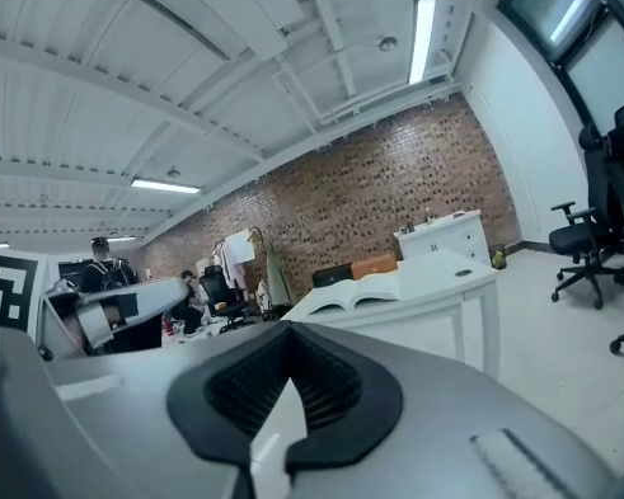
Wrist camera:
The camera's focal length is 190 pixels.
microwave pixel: Microwave not found
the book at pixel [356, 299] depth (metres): 0.66
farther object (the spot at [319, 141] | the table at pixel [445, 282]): spot at [319, 141]
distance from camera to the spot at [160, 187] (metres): 2.24
